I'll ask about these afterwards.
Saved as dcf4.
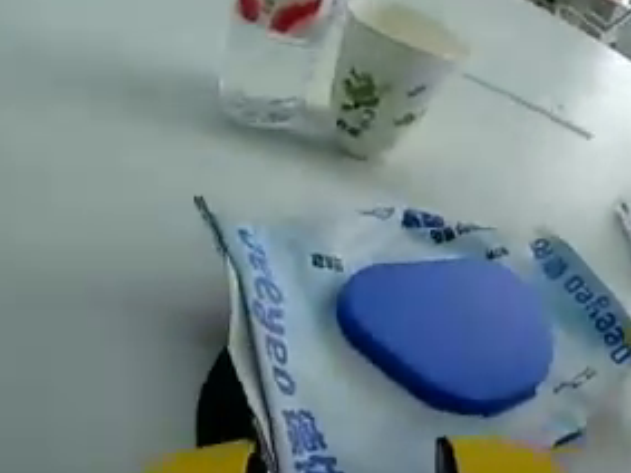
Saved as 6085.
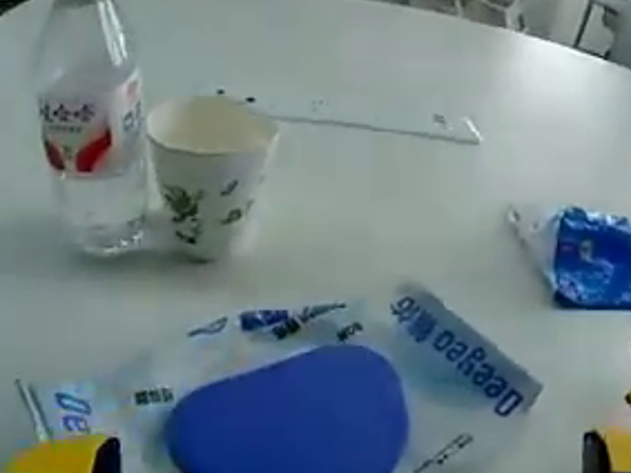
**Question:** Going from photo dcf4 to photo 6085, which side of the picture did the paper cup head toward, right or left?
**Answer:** Left.

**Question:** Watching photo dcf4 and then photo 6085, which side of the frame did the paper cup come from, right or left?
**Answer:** Right.

